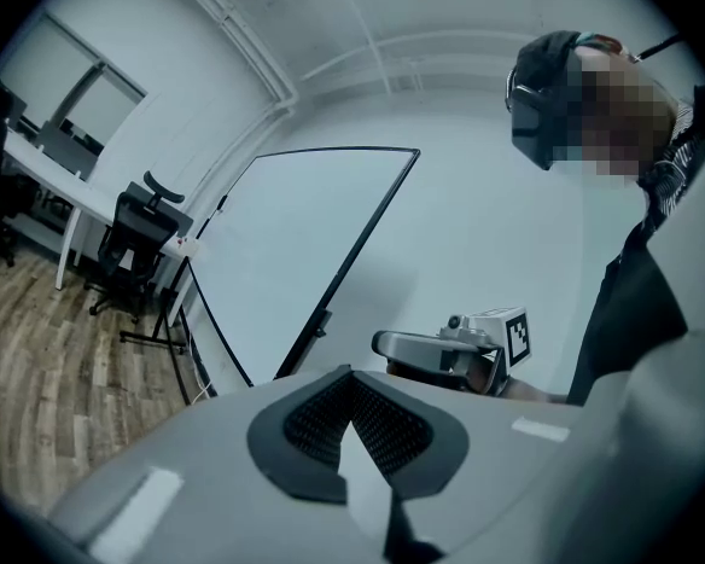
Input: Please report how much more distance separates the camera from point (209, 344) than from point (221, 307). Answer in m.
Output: 0.572
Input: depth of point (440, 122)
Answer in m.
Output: 1.043
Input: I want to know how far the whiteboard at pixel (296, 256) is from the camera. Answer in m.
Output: 0.546
